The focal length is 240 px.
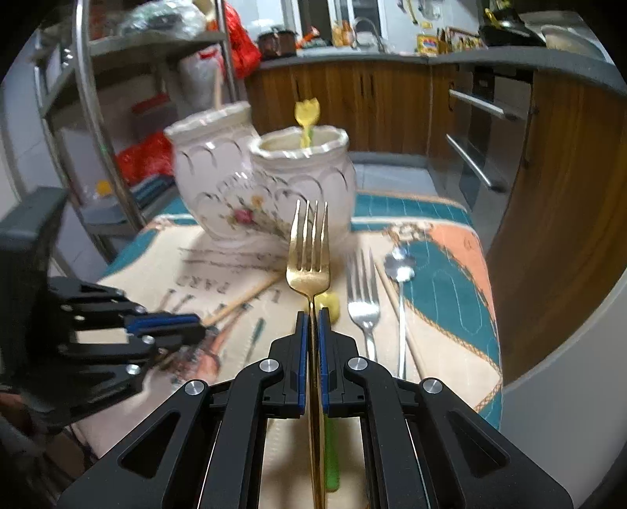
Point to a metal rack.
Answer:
[94, 98]

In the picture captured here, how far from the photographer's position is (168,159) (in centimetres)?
50.0

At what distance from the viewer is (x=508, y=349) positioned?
407mm

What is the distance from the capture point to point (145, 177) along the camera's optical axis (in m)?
0.466

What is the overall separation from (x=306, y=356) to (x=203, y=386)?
0.039 metres

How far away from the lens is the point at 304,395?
67 mm

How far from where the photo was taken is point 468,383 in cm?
11.6

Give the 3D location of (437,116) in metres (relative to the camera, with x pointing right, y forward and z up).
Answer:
(0.693, 1.062, 0.804)

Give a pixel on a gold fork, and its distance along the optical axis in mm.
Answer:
(308,251), 151 mm

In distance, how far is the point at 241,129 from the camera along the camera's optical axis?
0.174m

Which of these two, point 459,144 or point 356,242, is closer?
point 356,242

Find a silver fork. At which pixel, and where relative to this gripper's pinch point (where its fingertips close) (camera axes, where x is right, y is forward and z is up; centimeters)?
(363, 302), offset (3.6, 4.9, 0.4)

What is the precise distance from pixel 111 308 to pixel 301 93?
1582 mm

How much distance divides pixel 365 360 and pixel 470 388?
99 mm

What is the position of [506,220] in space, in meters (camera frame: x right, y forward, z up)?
(0.501, 0.476, 0.100)

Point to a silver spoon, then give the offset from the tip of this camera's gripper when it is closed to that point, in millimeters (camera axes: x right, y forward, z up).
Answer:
(400, 274), offset (69, 60, 24)

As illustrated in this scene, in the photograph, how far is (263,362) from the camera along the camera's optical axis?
79mm

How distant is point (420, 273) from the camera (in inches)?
7.48

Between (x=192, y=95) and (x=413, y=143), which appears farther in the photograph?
(x=413, y=143)

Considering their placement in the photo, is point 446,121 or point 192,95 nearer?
point 192,95

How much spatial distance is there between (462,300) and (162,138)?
0.738 meters
